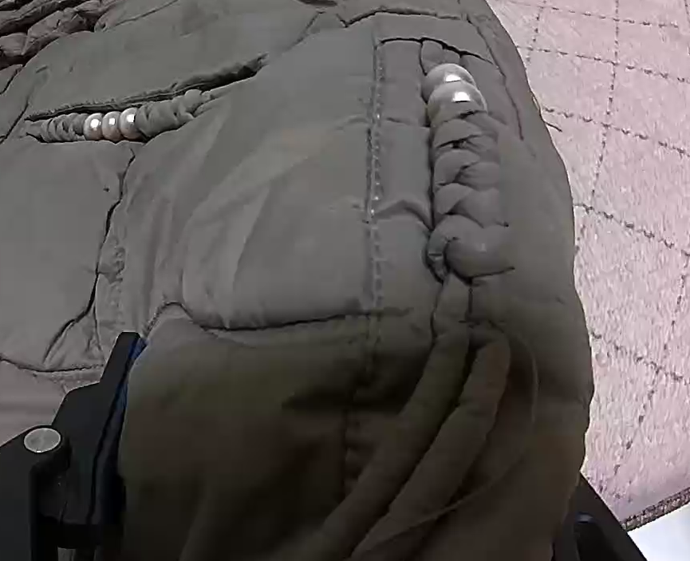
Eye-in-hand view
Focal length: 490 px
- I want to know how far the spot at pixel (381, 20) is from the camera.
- 13cm.
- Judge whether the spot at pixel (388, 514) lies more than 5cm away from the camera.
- Yep
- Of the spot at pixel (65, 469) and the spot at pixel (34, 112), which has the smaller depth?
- Closer: the spot at pixel (65, 469)
